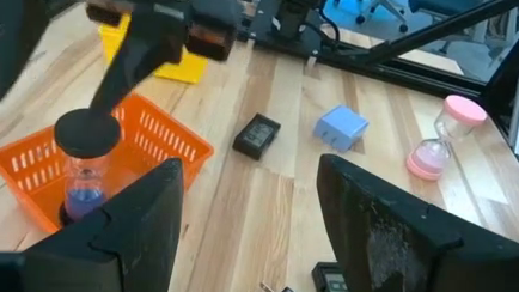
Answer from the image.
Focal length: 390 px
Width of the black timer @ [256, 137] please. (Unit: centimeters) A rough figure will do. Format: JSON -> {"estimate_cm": 4}
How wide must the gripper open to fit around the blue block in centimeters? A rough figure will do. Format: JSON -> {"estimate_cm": 5}
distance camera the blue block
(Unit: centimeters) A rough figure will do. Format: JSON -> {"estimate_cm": 48}
